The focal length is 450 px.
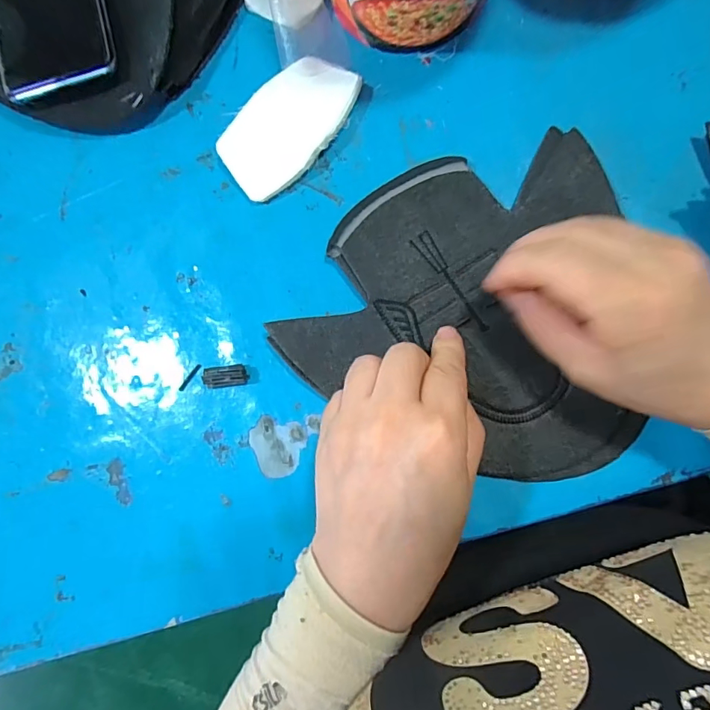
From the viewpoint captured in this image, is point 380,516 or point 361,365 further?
point 361,365

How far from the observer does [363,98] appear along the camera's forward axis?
0.938 feet

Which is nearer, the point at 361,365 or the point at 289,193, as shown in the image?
the point at 361,365

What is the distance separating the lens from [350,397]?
0.742 feet

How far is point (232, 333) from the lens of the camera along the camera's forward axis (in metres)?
0.284

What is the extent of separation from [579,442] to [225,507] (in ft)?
0.689

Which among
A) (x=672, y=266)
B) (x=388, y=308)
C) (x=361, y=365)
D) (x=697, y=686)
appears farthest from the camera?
(x=388, y=308)

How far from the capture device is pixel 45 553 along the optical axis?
0.282 metres

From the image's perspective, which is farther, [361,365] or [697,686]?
[361,365]

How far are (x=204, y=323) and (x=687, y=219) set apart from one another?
295 mm

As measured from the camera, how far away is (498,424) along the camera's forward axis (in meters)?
0.258

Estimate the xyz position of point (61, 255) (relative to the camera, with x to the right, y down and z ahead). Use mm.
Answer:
(-190, -64, 295)

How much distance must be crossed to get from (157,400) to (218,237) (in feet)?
0.361

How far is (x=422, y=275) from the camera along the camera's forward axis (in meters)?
0.268

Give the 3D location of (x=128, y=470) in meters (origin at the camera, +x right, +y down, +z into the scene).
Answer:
(-0.141, 0.072, 0.284)

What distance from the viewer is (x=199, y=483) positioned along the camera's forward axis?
0.278 meters

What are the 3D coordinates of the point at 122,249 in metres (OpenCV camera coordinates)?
(-0.150, -0.068, 0.293)

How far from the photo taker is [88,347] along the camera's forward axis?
289mm

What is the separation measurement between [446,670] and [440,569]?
1.46 inches

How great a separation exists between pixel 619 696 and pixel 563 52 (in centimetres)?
32.6

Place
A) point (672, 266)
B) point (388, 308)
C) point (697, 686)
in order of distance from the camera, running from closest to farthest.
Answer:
1. point (697, 686)
2. point (672, 266)
3. point (388, 308)

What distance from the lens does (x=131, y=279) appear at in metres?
0.292

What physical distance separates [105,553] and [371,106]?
322 mm
